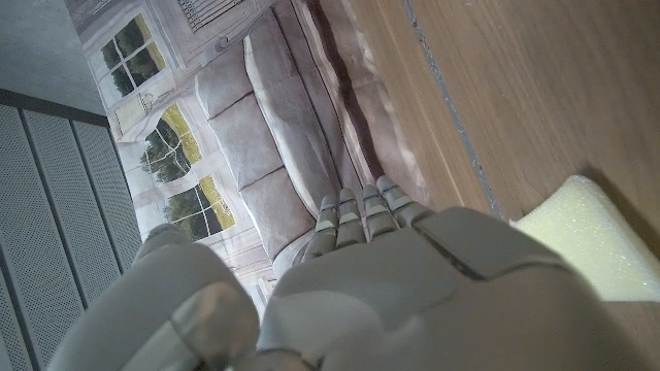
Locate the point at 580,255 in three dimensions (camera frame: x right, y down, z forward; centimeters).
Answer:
(18.6, 4.3, 16.9)

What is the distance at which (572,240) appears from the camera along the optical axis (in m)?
0.171

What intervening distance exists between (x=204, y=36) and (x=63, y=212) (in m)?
1.141

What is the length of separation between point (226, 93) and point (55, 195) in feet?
3.956

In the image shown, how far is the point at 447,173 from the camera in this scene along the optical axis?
15.70 inches

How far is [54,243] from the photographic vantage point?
1.049 m

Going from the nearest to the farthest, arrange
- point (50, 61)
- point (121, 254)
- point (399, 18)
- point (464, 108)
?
1. point (464, 108)
2. point (399, 18)
3. point (50, 61)
4. point (121, 254)

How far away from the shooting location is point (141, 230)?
2.276ft

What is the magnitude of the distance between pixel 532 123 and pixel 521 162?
1.68 inches

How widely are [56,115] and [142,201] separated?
1109mm

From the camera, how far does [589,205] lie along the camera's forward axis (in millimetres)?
151

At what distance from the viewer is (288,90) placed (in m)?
0.564

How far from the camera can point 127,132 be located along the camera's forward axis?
0.706m

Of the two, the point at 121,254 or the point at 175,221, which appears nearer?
the point at 175,221

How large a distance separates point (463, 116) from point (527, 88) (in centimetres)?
10.4

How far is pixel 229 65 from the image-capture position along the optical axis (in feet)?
1.926

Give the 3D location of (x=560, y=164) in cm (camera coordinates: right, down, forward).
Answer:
(18.2, -1.9, 17.9)

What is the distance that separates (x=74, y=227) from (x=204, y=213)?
38.74 inches

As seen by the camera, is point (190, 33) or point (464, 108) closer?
point (464, 108)

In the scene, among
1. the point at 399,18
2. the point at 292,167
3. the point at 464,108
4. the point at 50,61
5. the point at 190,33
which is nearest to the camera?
the point at 464,108

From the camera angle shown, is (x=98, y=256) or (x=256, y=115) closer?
(x=256, y=115)

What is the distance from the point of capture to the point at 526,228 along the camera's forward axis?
212 mm

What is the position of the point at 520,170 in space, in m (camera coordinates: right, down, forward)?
(0.190, -0.018, 0.224)
